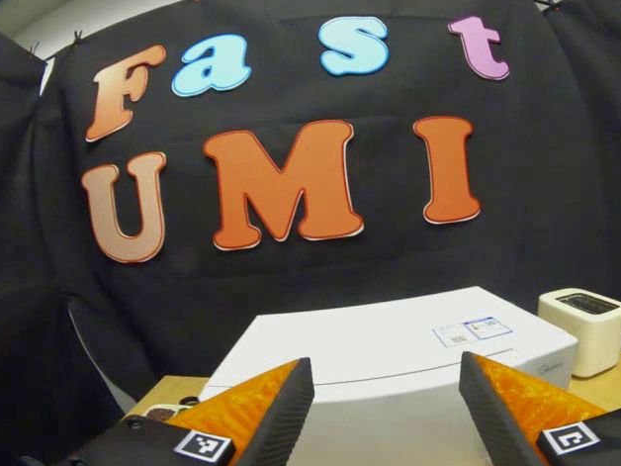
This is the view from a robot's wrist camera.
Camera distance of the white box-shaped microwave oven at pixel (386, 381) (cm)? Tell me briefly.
Roughly 25.4 cm.

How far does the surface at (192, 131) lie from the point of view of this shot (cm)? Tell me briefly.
About 71.9 cm.

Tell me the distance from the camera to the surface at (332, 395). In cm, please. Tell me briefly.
Depth: 24.9 cm.

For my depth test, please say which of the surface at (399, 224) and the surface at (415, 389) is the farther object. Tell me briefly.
The surface at (399, 224), I'd say.

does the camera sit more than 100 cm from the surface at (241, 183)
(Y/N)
N

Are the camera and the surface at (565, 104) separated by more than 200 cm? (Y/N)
N

